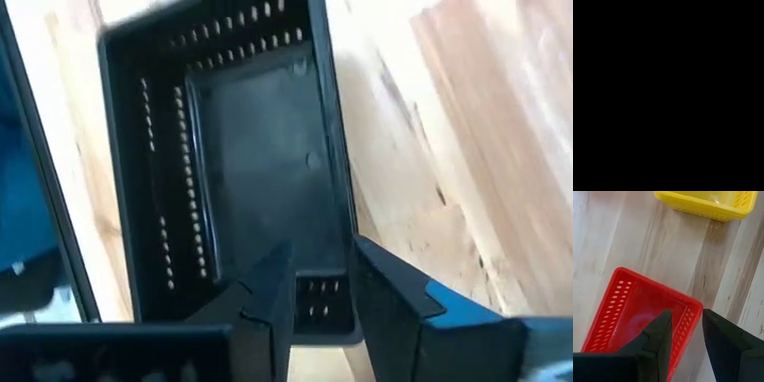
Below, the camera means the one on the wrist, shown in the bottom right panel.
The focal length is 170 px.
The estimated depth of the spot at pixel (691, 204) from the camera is 206 mm.
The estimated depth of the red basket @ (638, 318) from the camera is 265 mm.
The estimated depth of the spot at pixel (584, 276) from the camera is 274 mm.
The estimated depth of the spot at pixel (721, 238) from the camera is 257 mm.
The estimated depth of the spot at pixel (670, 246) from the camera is 263 mm.
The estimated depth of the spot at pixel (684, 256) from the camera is 262 mm.
